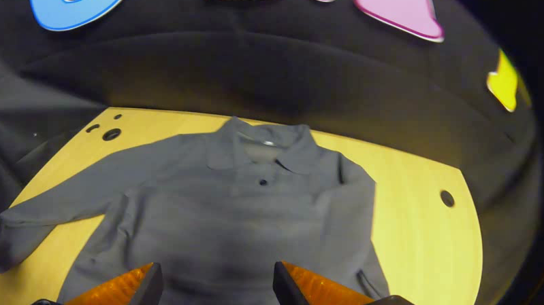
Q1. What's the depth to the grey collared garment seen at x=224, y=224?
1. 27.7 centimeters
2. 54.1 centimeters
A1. 1.

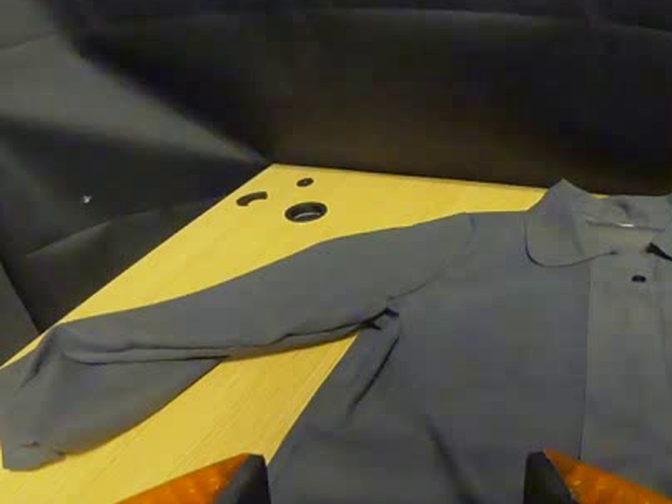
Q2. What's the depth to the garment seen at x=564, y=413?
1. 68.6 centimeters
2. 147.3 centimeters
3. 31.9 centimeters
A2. 3.

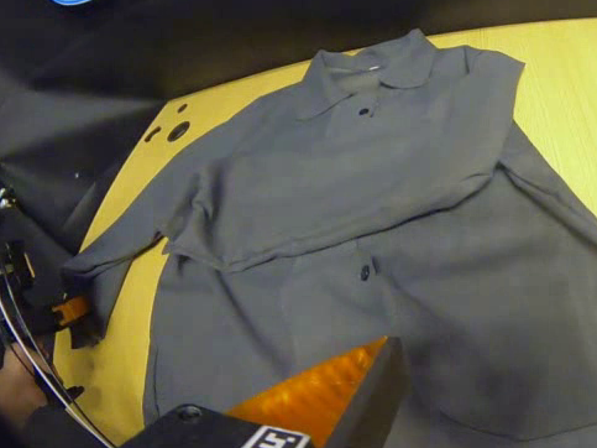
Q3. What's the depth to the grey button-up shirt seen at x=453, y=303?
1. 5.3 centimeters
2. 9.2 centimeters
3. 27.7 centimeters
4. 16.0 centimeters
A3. 3.

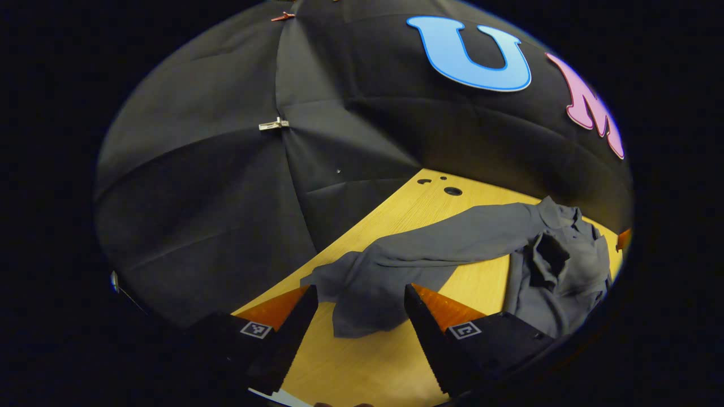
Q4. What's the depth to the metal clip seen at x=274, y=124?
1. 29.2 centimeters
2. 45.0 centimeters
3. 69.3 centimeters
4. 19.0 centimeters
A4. 2.

